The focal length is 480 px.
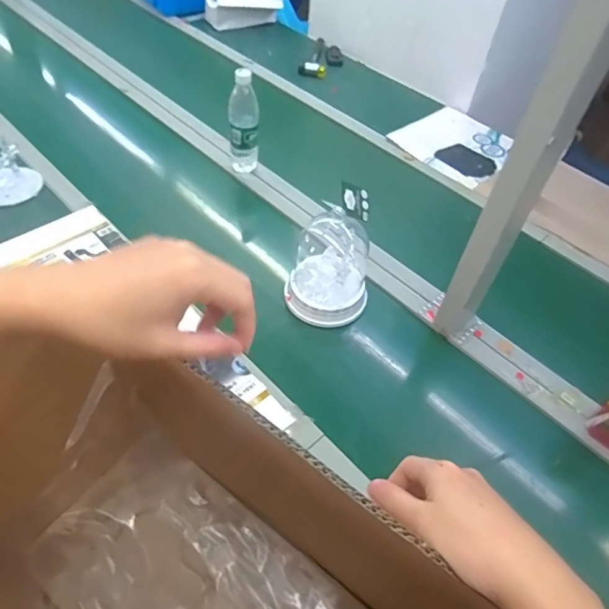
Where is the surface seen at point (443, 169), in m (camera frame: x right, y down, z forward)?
(0.351, -0.341, 1.204)

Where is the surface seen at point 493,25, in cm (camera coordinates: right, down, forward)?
(49.8, -73.6, 125.5)

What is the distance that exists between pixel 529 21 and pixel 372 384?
1.058m

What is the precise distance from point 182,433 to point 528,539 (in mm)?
427

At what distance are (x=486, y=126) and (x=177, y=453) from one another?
49.45 inches

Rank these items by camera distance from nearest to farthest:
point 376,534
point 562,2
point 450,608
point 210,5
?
point 450,608 < point 376,534 < point 562,2 < point 210,5

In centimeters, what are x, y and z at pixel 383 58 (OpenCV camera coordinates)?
(25.3, -78.6, 152.2)

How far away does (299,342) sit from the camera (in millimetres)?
879

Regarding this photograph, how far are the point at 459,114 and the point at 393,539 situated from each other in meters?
1.256

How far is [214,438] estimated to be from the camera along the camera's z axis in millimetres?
597

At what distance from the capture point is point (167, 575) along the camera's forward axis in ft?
1.893

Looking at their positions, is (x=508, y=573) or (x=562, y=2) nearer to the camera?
(x=508, y=573)

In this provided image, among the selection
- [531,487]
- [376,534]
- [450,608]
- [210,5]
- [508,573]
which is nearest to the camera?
[508,573]

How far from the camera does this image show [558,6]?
118.3cm

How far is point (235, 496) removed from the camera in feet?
1.933

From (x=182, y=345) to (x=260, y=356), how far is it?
0.619m

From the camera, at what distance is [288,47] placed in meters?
1.665

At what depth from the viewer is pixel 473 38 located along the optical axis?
4.304 ft

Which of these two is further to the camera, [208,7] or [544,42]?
[208,7]

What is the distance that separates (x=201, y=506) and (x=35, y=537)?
0.185 m

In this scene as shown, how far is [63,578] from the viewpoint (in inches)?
20.16

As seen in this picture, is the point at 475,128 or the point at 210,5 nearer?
the point at 475,128

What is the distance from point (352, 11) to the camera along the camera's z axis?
1507mm
